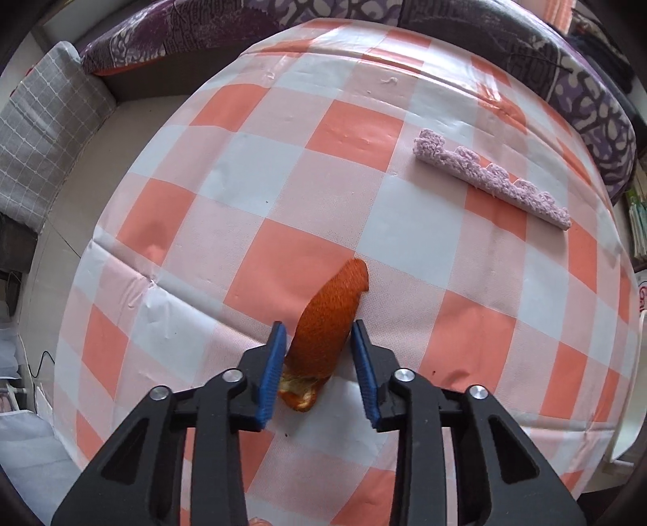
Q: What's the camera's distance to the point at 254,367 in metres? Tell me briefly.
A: About 0.085 m.
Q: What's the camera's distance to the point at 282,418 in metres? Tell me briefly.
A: About 0.115 m.
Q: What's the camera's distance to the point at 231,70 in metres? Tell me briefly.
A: About 0.188 m.
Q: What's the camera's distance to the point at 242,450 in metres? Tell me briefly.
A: About 0.110 m.
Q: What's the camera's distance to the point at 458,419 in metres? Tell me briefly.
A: About 0.063 m.
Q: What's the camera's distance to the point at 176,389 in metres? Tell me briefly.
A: About 0.120 m.
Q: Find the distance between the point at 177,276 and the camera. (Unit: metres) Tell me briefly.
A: Depth: 0.137 m.
